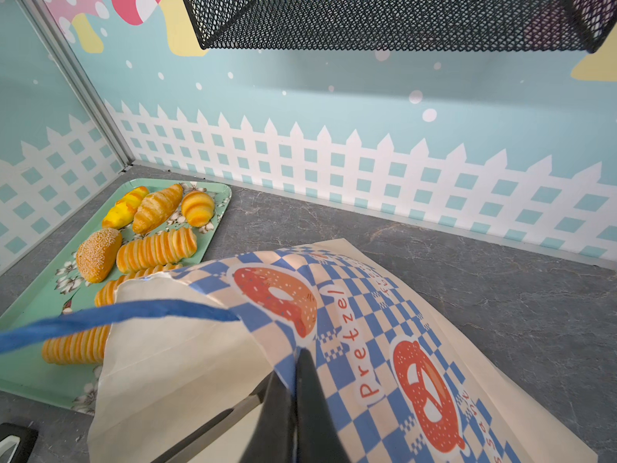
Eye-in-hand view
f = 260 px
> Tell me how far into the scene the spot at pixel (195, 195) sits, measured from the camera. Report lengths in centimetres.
54.8
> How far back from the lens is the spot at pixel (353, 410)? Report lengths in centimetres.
9.4
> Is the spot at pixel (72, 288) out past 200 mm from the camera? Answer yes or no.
Yes
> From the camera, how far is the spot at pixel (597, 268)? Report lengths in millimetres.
470
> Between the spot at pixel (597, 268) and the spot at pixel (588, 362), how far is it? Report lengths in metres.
0.177
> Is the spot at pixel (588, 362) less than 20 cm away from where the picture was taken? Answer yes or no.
No
